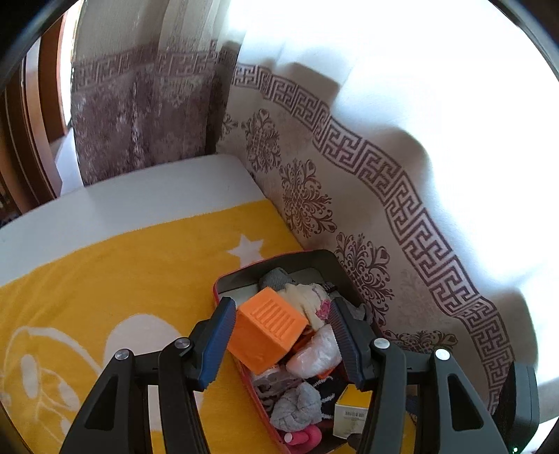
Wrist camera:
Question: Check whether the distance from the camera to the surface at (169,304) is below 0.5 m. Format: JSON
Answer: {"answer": true}

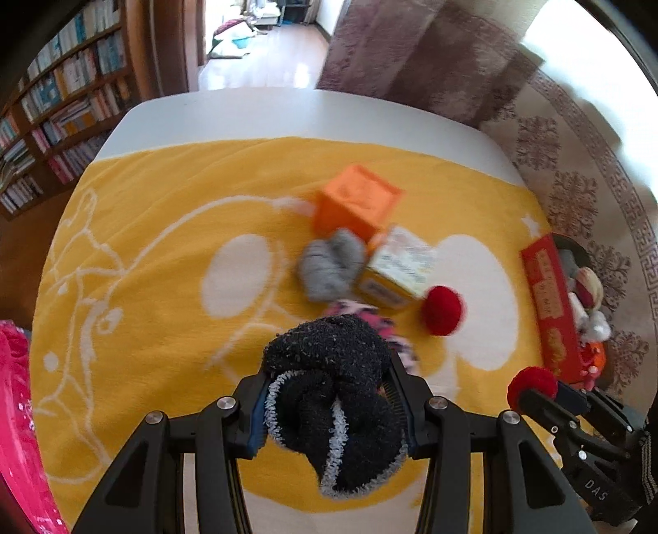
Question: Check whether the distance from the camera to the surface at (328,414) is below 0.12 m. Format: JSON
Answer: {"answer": true}

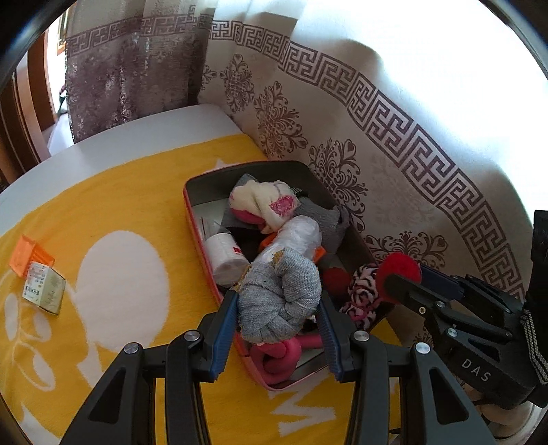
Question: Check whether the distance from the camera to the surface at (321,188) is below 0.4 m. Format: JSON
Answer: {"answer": true}

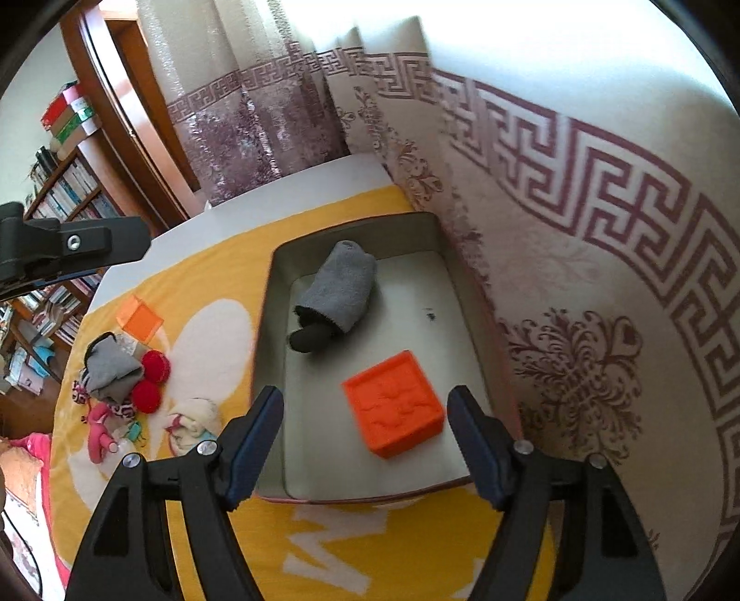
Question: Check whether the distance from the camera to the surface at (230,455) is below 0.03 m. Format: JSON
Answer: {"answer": false}

